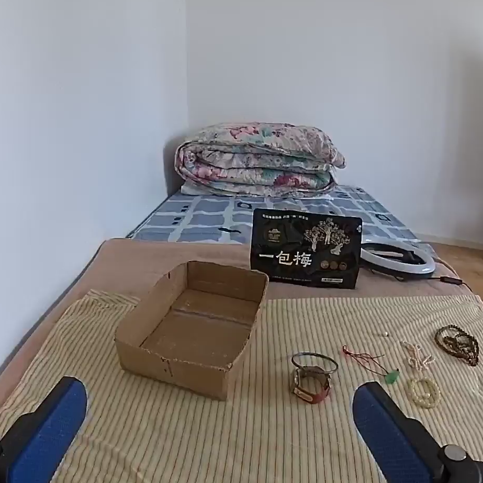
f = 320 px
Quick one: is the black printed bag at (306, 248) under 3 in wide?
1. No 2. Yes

1

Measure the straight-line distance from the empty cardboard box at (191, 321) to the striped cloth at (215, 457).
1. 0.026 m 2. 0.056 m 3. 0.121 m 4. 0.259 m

4

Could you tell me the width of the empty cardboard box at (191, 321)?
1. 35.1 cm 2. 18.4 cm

2

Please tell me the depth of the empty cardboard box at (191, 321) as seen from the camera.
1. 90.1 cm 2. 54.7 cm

2

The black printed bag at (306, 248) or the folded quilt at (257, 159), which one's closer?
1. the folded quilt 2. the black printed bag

2

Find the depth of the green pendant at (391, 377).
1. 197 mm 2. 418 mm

2

